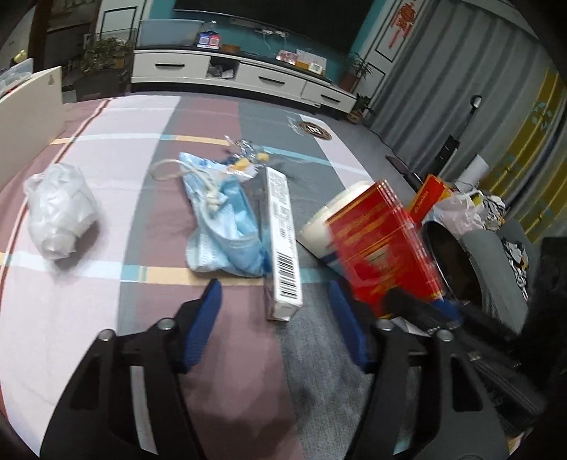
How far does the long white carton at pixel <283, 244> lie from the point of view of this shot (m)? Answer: Around 0.151m.
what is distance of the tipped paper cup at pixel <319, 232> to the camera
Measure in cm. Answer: 19.9cm or so.
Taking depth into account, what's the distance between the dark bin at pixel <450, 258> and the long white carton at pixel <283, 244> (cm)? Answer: 47.3cm
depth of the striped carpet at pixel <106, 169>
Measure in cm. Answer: About 19.2cm.
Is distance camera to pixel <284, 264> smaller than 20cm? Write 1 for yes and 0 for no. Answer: 1
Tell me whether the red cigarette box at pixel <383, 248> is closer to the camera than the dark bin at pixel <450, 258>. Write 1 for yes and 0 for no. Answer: 1
